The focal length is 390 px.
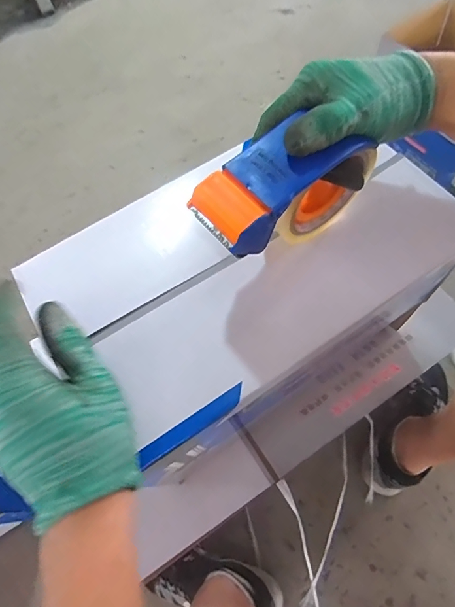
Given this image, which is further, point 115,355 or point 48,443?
point 115,355

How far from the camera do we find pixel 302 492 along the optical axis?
0.762 m

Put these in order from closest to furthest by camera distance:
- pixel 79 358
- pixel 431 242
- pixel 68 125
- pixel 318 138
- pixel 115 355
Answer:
pixel 79 358 → pixel 318 138 → pixel 115 355 → pixel 431 242 → pixel 68 125

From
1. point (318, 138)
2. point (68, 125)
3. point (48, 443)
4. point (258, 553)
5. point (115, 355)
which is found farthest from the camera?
point (68, 125)

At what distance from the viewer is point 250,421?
0.577m

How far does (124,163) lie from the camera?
3.912ft

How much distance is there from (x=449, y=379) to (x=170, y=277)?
705mm

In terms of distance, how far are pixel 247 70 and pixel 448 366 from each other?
1134mm

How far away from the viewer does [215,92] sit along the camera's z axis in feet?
4.289

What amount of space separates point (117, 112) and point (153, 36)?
1.343 ft

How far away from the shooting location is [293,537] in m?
0.731

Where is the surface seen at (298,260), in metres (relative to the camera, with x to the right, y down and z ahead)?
(0.068, -0.042, 0.371)

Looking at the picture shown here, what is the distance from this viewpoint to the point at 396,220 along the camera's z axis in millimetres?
382

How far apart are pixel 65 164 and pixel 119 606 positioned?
1233 mm

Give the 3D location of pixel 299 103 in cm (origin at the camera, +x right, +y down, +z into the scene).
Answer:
(5.5, -15.3, 29.9)

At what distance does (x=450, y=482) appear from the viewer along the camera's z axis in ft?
2.426

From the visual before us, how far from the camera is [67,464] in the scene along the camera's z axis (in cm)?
21.7

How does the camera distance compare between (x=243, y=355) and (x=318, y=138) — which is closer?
(x=318, y=138)

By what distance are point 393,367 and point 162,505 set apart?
1.277ft

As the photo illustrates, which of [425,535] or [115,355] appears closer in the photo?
[115,355]

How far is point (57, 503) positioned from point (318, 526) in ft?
2.132

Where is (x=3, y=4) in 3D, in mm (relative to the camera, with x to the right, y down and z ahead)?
(-897, -1198, 1557)

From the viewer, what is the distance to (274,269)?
0.362 m
